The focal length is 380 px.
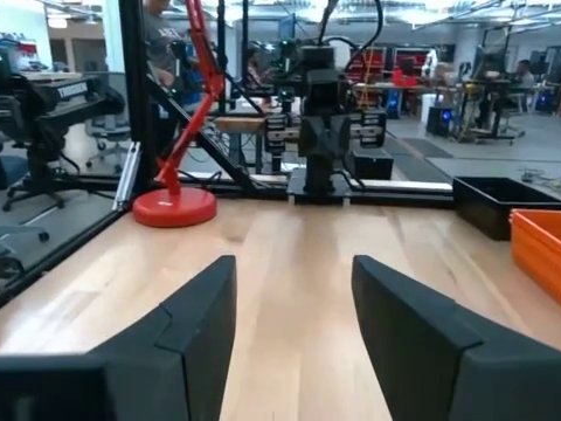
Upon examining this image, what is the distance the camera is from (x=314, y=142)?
620mm

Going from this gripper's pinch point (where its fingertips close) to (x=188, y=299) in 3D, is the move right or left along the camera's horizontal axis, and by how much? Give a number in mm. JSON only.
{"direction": "left", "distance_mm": 25}

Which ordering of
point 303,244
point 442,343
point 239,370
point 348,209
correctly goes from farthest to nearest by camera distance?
1. point 348,209
2. point 303,244
3. point 239,370
4. point 442,343

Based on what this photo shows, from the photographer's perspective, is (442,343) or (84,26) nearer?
(442,343)

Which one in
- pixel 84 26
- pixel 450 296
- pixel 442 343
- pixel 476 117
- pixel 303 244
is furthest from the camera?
pixel 476 117

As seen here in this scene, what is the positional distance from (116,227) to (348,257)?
37.8 centimetres

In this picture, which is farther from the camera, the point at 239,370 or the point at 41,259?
the point at 41,259

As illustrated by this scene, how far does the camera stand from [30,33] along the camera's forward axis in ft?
13.34

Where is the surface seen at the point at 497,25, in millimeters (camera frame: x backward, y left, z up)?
(-4708, -2688, 2298)

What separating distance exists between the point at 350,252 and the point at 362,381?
256 millimetres

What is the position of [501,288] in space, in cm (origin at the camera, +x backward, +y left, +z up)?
(-46.9, -27.3, -9.6)

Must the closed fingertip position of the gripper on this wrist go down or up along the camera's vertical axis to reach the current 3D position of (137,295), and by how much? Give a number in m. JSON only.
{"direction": "down", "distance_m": 0.079}

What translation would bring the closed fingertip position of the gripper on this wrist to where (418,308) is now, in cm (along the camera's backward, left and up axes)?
(3.6, -2.1, 0.0)

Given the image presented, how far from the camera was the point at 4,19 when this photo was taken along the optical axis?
3.87 meters

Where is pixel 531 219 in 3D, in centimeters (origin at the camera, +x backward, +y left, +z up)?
(-54.3, -35.7, -1.3)

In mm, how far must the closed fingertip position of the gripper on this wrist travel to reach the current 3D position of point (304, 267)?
397

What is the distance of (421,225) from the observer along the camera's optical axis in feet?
2.19

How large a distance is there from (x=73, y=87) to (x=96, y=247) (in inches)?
19.40

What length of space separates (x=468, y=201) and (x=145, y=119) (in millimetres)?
630

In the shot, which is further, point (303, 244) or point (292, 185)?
point (292, 185)

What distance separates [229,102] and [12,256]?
2439 mm

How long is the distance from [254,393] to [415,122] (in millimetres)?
5625

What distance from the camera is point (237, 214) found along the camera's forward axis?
0.69m

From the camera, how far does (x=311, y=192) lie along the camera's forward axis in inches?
29.53

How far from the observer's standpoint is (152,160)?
2.458 feet

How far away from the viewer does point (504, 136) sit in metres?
5.14

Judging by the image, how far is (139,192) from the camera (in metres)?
0.75
